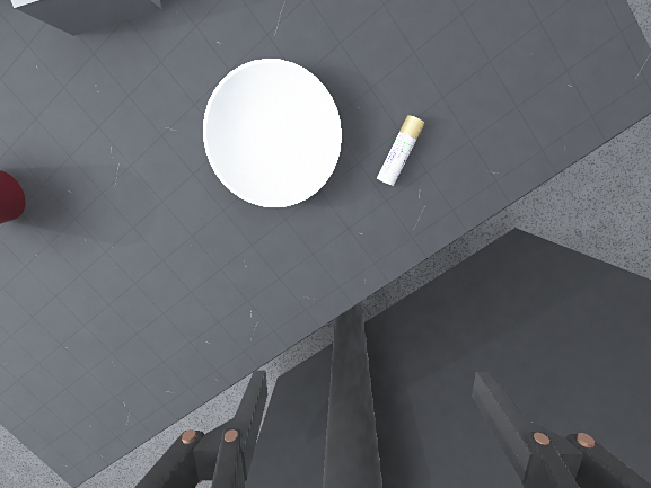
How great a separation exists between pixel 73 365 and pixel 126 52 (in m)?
0.395

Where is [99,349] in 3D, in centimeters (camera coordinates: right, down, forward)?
(-29.7, 14.0, 40.4)

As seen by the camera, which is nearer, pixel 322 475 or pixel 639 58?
pixel 639 58

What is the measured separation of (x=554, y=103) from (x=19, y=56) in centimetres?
53.4

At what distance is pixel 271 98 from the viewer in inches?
12.24

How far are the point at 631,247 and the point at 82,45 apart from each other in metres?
1.299

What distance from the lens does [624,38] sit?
0.941ft

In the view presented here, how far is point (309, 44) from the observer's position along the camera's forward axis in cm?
30.2

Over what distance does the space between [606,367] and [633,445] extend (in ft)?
0.372

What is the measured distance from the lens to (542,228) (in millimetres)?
926

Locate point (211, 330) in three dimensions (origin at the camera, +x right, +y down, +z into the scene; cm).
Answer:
(-14.3, 10.9, 38.6)

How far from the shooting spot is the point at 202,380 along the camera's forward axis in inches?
15.97

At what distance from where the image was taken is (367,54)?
0.302m

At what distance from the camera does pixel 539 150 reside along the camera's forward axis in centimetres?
31.3

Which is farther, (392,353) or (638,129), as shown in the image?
(638,129)

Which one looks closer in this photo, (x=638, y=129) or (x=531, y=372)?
(x=531, y=372)

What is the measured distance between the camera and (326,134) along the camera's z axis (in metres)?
0.308
